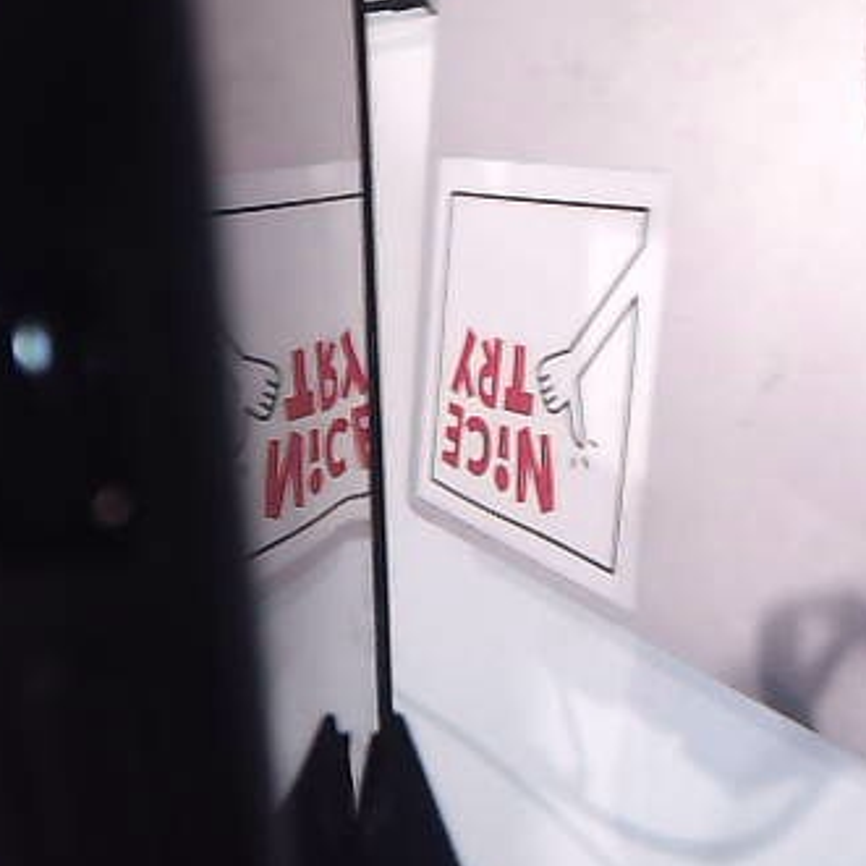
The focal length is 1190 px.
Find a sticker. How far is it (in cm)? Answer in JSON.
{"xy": [545, 252], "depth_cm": 27.1}
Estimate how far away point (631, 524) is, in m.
0.24
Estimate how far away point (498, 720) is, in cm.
32.2
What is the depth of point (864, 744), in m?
0.20
